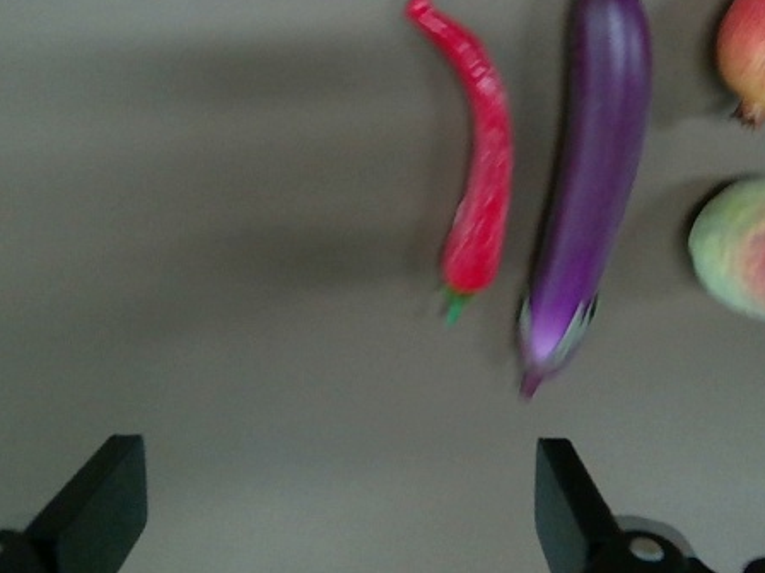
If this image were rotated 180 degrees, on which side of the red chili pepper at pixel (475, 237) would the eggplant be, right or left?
left

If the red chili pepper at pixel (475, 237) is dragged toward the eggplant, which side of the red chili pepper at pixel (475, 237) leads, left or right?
right

